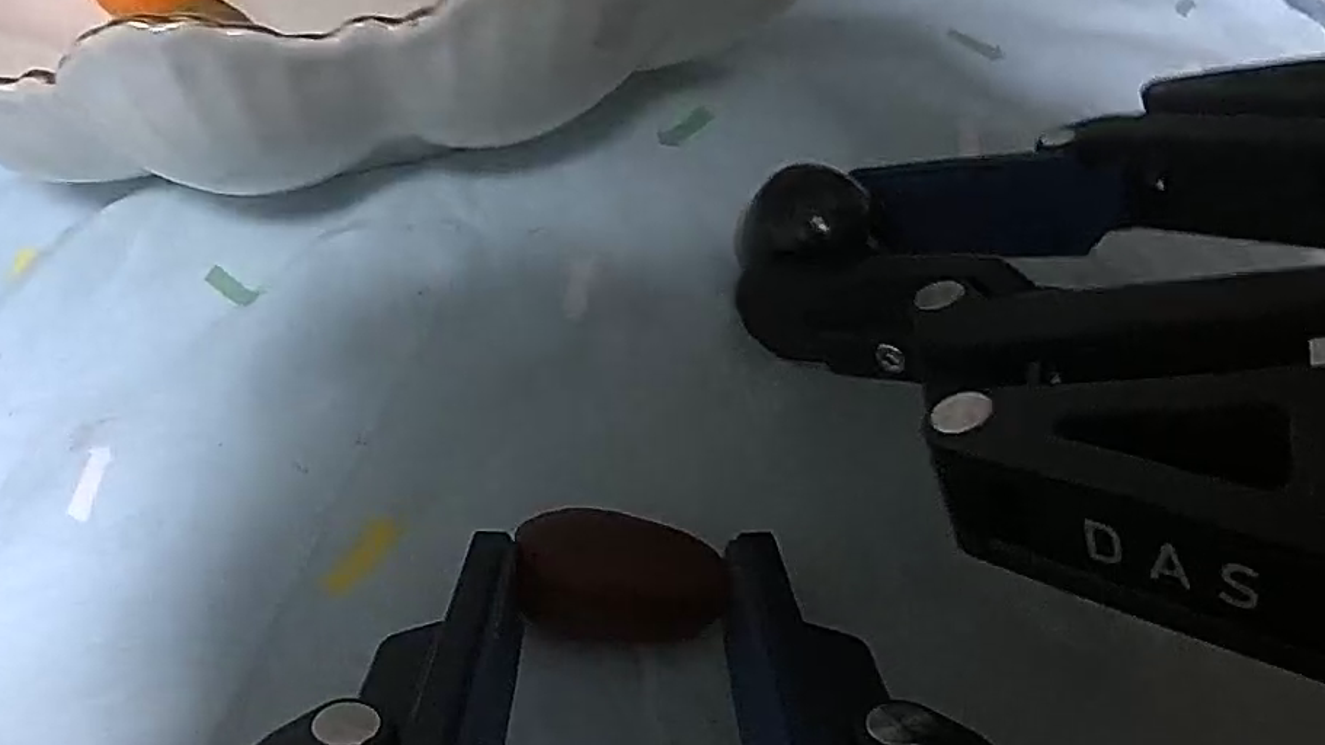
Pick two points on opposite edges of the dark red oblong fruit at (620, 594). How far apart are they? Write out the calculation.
Physical span ≈ 1.8 cm
Opposite edges: (617, 642), (626, 514)
Span in the image = √((626 − 617)² + (642 − 514)²) = 128 px
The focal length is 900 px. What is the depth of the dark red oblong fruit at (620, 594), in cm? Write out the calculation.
Depth = focal length × physical span / span in the image = 900 × 1.8 / 128 = 12.7 cm
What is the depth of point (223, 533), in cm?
13.3
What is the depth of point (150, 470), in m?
0.140
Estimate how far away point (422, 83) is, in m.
0.134
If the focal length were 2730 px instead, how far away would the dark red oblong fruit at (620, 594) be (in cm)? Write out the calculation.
Depth = focal length × physical span / span in the image = 2730 × 1.8 / 128 = 38.4 cm
